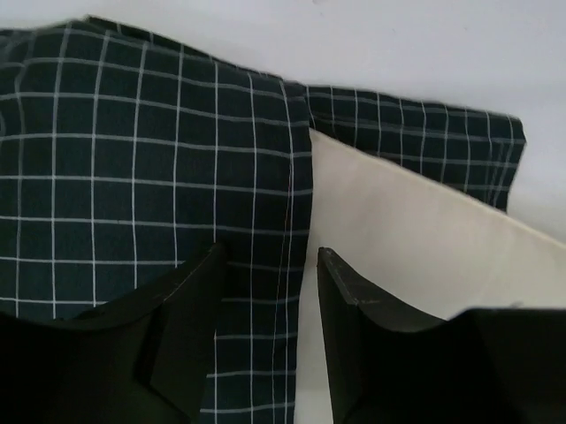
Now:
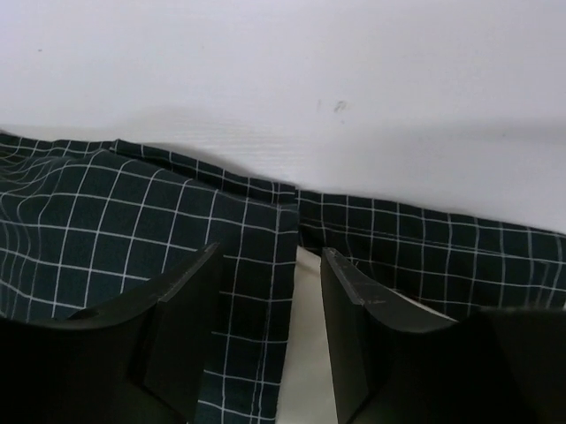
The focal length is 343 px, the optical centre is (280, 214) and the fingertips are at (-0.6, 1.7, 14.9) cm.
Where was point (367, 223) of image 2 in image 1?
[351, 113]
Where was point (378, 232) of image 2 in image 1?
[361, 120]
